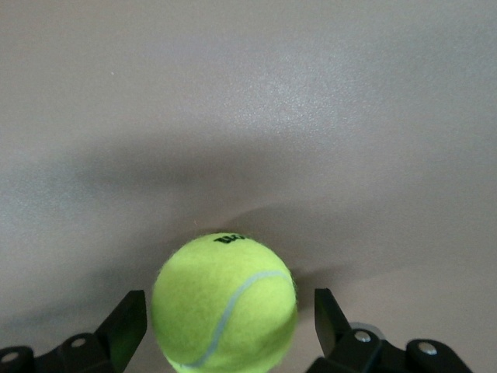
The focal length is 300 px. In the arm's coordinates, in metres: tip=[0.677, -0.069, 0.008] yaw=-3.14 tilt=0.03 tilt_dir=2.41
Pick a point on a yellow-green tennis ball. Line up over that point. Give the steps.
Yellow-green tennis ball: pixel (225, 311)
Spot straight below the gripper: (230, 297)
Gap right in the picture ≈ 0.000 m
Gap up in the picture ≈ 0.017 m (as if seen from straight overhead; perspective puts the point's pixel below the landing spot)
Picture right, in the arm's axes = (cos(yaw), sin(yaw)) = (cos(-3.14), sin(-3.14)) = (-1.000, -0.002)
Picture up, in the arm's axes = (-sin(yaw), cos(yaw)) = (0.002, -1.000)
Move = gap right × picture right + gap up × picture up = 0.000 × (-1.000, -0.002) + 0.017 × (0.002, -1.000) = (0.000, -0.017) m
Target = tip + move = (0.677, -0.069) + (0.000, -0.017) = (0.677, -0.086) m
Distance to move = √(0.000² + (-0.017)²) = 0.017 m
Lined up to begin with (within 0.02 m)? 0.017 < 0.02, so yes
